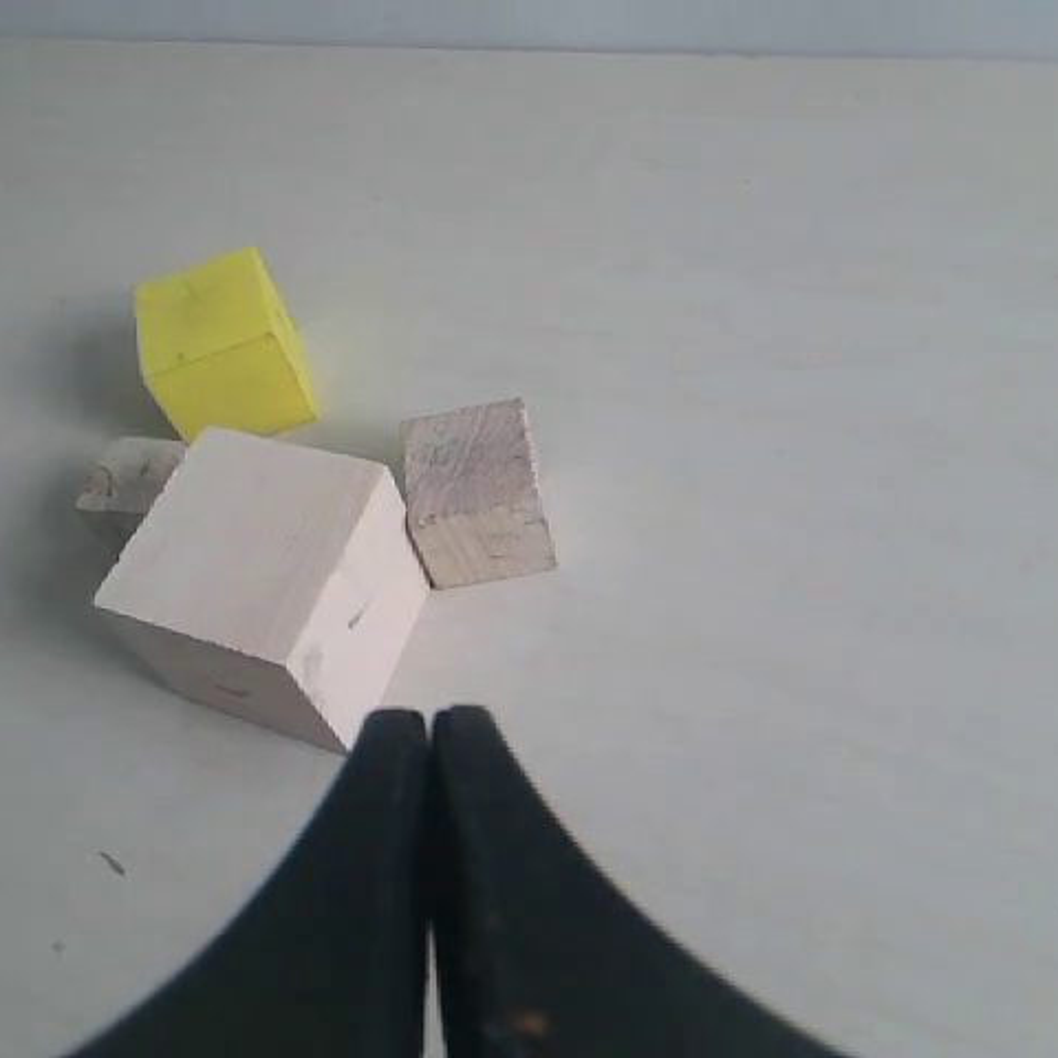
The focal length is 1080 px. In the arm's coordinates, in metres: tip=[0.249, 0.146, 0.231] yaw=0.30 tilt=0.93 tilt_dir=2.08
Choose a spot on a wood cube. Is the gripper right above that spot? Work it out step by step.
Wood cube: at (270, 585)
Where the gripper would land: (621, 1023)
Gap right in the picture ~ -0.097 m
Gap up in the picture ~ 0.125 m
Picture right, in the arm's axes = (cos(yaw), sin(yaw)) = (cos(0.30), sin(0.30)) = (0.955, 0.296)
Picture up, in the arm's axes = (-sin(yaw), cos(yaw)) = (-0.296, 0.955)
Move = gap right * picture right + gap up * picture up = -0.097 * (0.955, 0.296) + 0.125 * (-0.296, 0.955) = (-0.130, 0.091) m
Goal = tip + move = (0.249, 0.146) + (-0.130, 0.091) = (0.119, 0.237) m
Distance to move = sqrt((-0.130)**2 + 0.091**2) = 0.159 m
Lined up (within 0.02 m)? 0.159 >= 0.02, so no
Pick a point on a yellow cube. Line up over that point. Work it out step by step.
Yellow cube: at (221, 342)
Where the gripper would land: (621, 1023)
Gap right in the picture ~ -0.139 m
Gap up in the picture ~ 0.257 m
Picture right, in the arm's axes = (cos(yaw), sin(yaw)) = (cos(0.30), sin(0.30)) = (0.955, 0.296)
Picture up, in the arm's axes = (-sin(yaw), cos(yaw)) = (-0.296, 0.955)
Move = gap right * picture right + gap up * picture up = -0.139 * (0.955, 0.296) + 0.257 * (-0.296, 0.955) = (-0.209, 0.204) m
Goal = tip + move = (0.249, 0.146) + (-0.209, 0.204) = (0.040, 0.350) m
Distance to move = sqrt((-0.209)**2 + 0.204**2) = 0.292 m
Lined up to begin with (within 0.02 m)? 0.292 >= 0.02, so no
